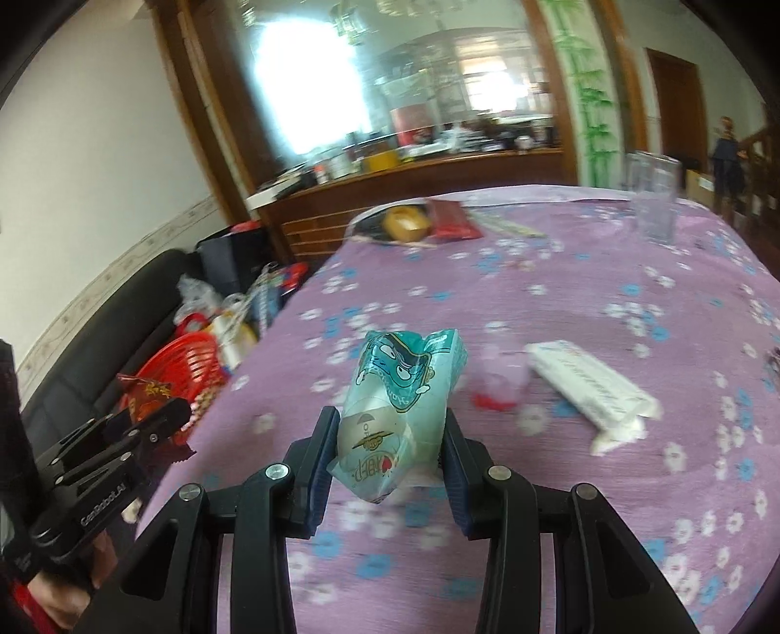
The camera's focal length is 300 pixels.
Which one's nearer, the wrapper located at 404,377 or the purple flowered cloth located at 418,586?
Pretty sure it's the wrapper.
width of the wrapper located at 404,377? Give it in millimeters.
My estimate is 36 millimeters.
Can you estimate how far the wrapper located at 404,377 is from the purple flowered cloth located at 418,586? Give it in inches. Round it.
Looks like 6 inches.
